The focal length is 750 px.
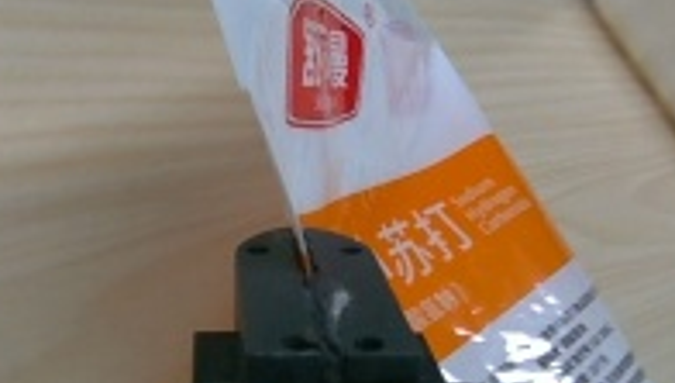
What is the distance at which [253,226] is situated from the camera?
170mm

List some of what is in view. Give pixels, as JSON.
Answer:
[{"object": "packet", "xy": [404, 174]}]

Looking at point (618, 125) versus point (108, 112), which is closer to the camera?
point (108, 112)

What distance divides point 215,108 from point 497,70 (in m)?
0.153

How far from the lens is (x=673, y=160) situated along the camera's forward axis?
1.216 ft

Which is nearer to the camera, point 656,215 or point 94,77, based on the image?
point 94,77

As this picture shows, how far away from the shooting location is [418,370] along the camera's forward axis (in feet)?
0.268

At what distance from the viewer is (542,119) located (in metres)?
0.305

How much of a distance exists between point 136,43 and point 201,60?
0.019 metres

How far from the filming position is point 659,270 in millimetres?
292

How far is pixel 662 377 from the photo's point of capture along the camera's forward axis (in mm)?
248

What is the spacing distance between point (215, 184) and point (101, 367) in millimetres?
56

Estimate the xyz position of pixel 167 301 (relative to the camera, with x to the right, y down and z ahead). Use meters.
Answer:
(-0.033, 0.022, 0.142)

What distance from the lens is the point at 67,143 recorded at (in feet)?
0.488

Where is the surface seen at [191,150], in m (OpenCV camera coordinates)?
(-0.034, -0.009, 0.171)

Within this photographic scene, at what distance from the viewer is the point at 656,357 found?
0.829 feet

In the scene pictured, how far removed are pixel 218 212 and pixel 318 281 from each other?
0.071 metres
